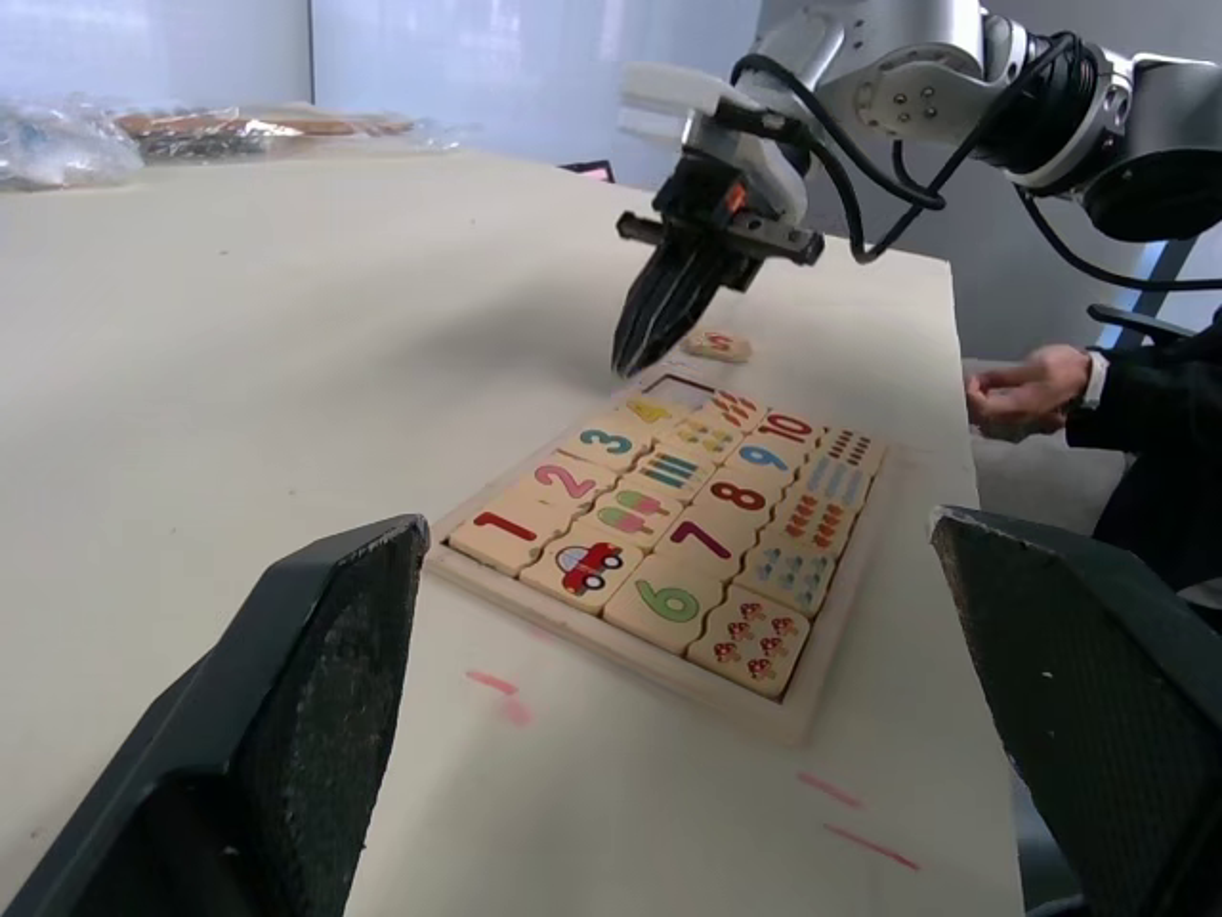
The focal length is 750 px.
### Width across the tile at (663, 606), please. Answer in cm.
My estimate is 2.6 centimeters.

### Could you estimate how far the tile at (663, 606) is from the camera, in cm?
The camera is 22.8 centimeters from the tile at (663, 606).

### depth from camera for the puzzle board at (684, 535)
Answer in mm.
The puzzle board at (684, 535) sits about 262 millimeters away.

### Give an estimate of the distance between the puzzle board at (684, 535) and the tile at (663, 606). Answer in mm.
Straight line: 40 millimeters.

